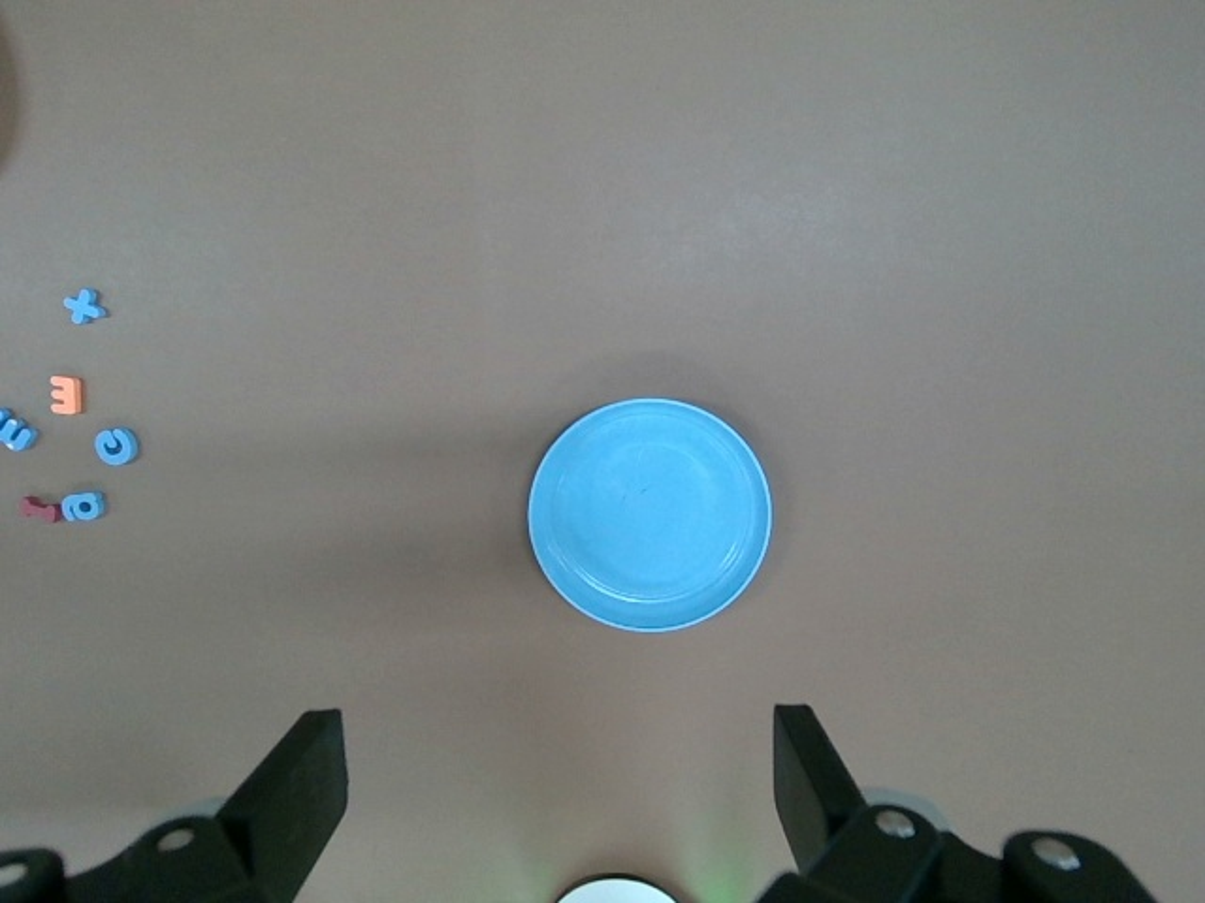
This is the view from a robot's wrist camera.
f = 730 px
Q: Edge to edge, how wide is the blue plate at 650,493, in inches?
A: 7.7 in
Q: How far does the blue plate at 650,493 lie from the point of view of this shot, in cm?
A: 61.0 cm
